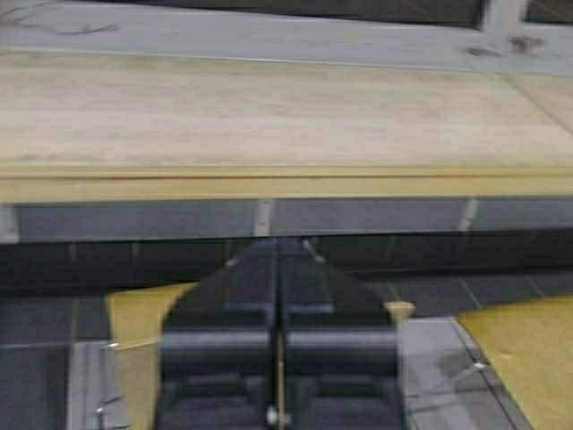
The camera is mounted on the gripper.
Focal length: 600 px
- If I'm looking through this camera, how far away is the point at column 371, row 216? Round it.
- 6 ft
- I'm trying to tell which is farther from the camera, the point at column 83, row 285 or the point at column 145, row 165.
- the point at column 83, row 285
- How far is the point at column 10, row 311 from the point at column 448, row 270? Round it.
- 5 ft
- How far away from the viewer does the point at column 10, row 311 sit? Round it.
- 5 ft
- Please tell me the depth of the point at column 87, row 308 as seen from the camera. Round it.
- 6 ft
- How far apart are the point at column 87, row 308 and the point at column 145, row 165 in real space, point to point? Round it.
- 2 ft
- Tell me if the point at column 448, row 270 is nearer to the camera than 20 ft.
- yes
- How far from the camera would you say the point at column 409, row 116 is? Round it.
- 5 ft
